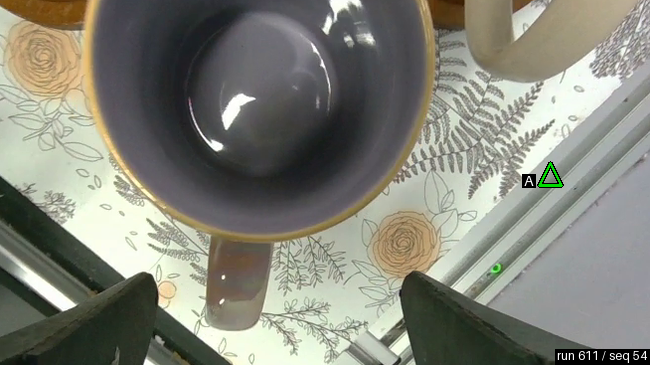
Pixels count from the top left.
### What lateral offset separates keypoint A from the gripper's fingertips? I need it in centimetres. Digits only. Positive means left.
-16.5

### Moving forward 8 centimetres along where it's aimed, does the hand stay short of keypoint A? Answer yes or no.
Yes

